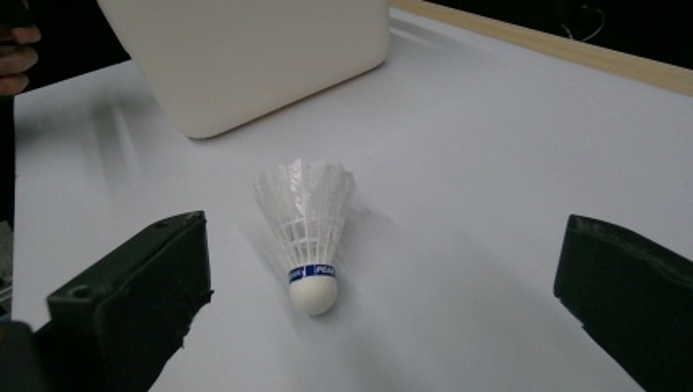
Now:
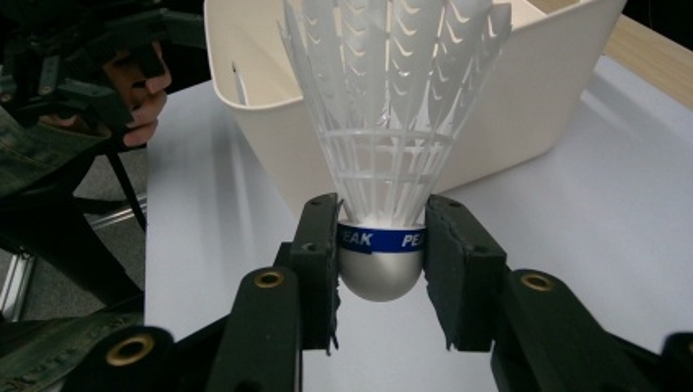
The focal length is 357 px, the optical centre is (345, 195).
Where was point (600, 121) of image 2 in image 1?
[419, 45]
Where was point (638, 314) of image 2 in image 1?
[456, 130]
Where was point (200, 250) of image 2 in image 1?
[80, 181]
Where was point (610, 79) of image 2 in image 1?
[422, 24]
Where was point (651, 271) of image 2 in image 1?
[461, 108]
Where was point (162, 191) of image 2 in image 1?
[35, 152]
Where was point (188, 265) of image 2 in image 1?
[68, 193]
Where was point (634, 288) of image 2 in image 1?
[452, 118]
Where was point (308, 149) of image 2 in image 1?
[167, 18]
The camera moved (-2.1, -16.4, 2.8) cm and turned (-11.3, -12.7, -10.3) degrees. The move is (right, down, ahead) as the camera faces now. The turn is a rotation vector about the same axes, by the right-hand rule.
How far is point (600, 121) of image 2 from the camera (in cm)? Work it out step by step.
Same point in image 1: (419, 45)
Lens distortion: small
Without the rotation = (419, 45) rotated by (11.3, 12.7, 10.3) degrees = (561, -38)
Disparity in y = -38 − 121 = -159 px
Pixels from centre = -38 − 195 = -233 px
Depth = (focal length × move down − pixels from centre × move ahead) / disparity = (357 × (-16.4) − (-233) × 2.8) / (-159) = (-5854.8 − (-652.4)) / (-159) = -5202.4 / (-159) = 32.7 cm
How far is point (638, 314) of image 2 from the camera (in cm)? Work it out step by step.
Same point in image 1: (456, 130)
Lens distortion: small
Without the rotation = (456, 130) rotated by (11.3, 12.7, 10.3) degrees = (579, 75)
Disparity in y = 75 − 314 = -239 px
Pixels from centre = 75 − 195 = -120 px
Depth = (focal length × move down − pixels from centre × move ahead) / disparity = (357 × (-16.4) − (-120) × 2.8) / (-239) = (-5854.8 − (-336)) / (-239) = -5518.8 / (-239) = 23.1 cm
